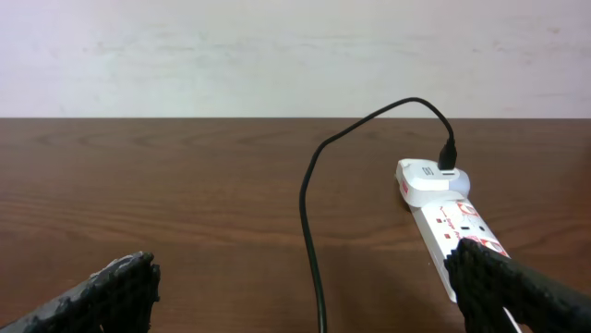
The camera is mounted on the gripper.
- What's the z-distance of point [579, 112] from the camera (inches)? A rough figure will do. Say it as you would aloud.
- twenty-three inches
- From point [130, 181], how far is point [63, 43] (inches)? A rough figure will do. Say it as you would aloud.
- fourteen inches
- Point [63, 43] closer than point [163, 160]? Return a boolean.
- false
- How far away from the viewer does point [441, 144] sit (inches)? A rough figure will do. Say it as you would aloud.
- nineteen inches
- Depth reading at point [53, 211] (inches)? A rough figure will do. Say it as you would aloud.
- fifteen inches
